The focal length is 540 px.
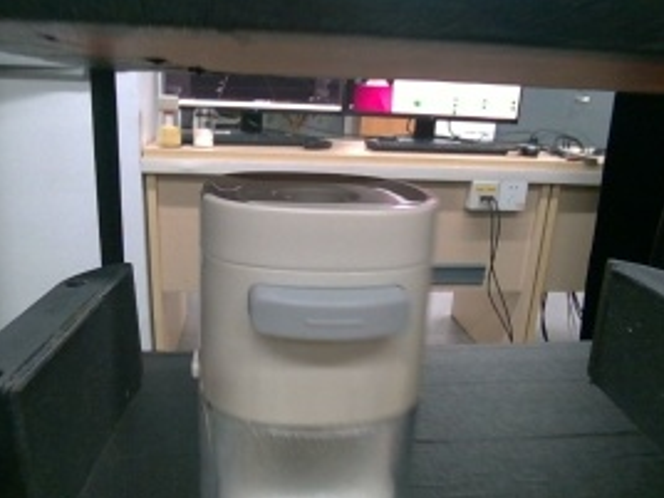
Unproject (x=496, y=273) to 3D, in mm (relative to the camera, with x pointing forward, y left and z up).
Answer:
(1739, -522, -80)

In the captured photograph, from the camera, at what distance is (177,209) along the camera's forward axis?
1496 millimetres

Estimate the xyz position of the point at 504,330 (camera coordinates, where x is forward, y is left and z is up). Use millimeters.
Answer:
(1794, -564, -270)

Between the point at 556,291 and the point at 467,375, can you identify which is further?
the point at 556,291

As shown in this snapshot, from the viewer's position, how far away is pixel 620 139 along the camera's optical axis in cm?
139.1

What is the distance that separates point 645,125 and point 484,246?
54.5 cm

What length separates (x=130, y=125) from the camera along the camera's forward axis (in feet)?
4.613

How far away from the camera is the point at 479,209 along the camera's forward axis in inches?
65.25

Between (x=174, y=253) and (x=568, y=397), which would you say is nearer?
(x=568, y=397)

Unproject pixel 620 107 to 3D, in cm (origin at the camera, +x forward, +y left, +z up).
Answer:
(136.2, -71.2, 34.9)

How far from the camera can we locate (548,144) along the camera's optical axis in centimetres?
180.7

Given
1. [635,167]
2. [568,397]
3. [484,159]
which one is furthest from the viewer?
[484,159]

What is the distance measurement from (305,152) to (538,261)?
0.816 metres

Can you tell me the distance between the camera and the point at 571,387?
0.258 meters

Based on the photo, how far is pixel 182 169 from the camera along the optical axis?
1427 millimetres

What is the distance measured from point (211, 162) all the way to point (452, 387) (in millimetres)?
1270

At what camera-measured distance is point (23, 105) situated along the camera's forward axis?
4.366 ft

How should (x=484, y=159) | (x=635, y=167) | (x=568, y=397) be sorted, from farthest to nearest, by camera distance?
(x=484, y=159) > (x=635, y=167) > (x=568, y=397)

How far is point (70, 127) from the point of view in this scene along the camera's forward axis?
1365mm

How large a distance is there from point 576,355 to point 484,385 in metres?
0.067

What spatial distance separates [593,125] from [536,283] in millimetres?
831

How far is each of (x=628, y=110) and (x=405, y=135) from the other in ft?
2.449

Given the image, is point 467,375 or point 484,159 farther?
point 484,159
